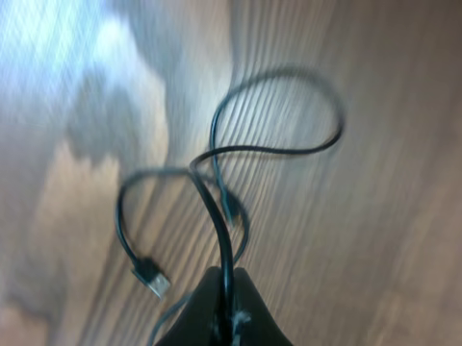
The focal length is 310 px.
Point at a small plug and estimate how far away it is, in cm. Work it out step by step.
Location: (146, 270)
Endpoints: (137, 262), (166, 290)
Span in the image = √((166 - 137)² + (290 - 262)²) = 40 px
Physical span ≈ 3.1 cm
Distance = focal length × physical span / span in the image = 310 × 3.1 / 40 = 24.0 cm
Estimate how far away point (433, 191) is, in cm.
25.1
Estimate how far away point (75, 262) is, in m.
0.23
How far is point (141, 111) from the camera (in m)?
0.23
